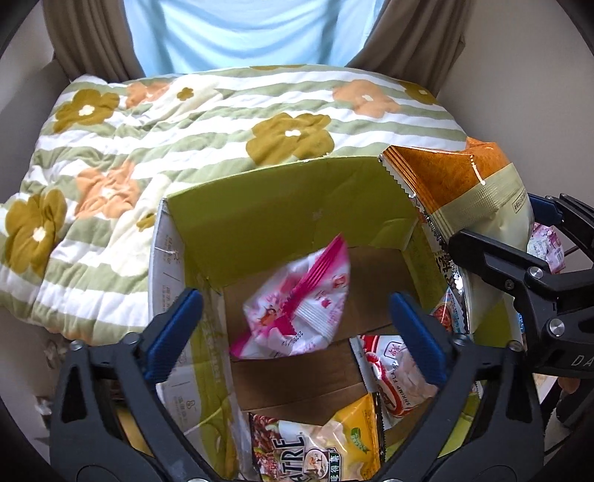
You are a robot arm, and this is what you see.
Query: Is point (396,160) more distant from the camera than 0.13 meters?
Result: nope
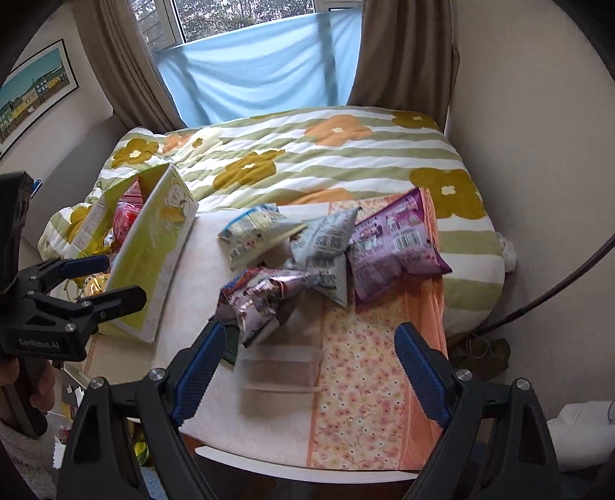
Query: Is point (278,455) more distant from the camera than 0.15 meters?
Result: yep
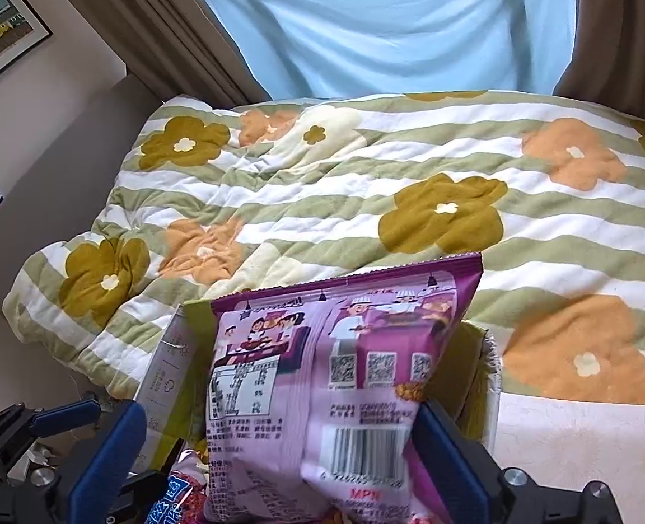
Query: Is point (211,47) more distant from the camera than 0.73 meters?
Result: yep
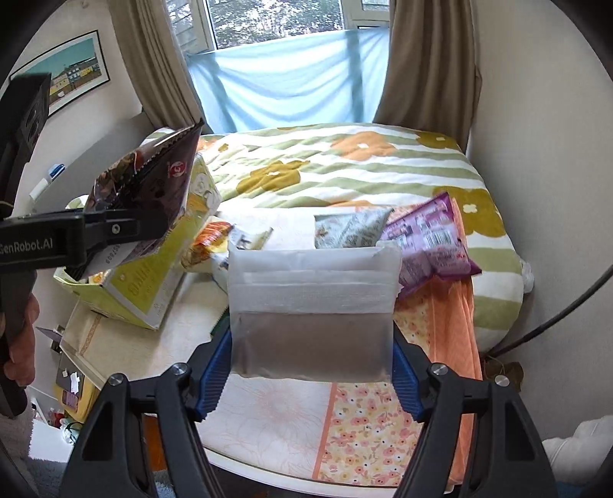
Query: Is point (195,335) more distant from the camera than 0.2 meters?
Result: yep
